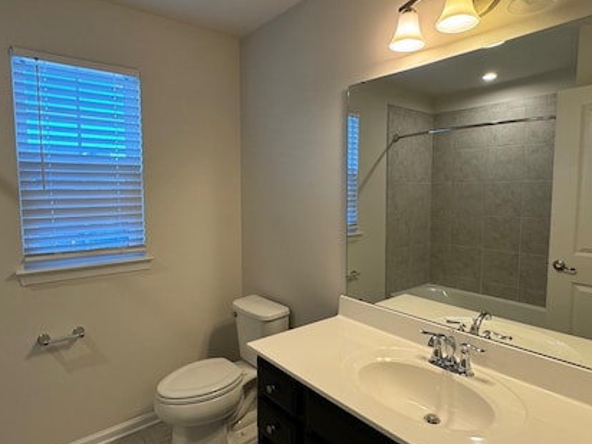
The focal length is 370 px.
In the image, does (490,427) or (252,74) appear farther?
(252,74)

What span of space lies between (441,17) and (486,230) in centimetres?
76

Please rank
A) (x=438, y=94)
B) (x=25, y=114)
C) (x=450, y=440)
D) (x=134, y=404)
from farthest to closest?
(x=134, y=404) → (x=25, y=114) → (x=438, y=94) → (x=450, y=440)

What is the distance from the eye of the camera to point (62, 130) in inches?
73.7

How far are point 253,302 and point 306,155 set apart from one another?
37.4 inches

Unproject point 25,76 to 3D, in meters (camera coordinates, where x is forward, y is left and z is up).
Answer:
(1.76, 1.31, 0.70)

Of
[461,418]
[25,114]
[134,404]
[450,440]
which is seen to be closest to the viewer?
[450,440]

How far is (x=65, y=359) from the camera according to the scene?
6.38 feet

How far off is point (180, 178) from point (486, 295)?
5.81 ft

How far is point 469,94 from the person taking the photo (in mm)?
1363

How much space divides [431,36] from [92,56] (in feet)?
5.51

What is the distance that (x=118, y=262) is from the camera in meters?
2.06

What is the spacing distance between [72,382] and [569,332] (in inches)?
89.4

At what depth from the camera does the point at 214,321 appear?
8.19 ft

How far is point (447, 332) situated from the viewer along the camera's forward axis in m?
1.39

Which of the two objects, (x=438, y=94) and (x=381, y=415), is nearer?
(x=381, y=415)

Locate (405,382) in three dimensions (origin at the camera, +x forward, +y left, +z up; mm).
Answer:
(1328, -392, -576)

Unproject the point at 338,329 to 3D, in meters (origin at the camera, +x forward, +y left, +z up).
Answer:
(1.65, -0.19, -0.48)

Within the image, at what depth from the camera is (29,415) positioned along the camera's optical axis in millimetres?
1858

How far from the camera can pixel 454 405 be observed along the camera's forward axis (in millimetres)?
1213

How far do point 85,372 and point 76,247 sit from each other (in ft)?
2.27

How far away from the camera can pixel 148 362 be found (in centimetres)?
223

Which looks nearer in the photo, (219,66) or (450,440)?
(450,440)
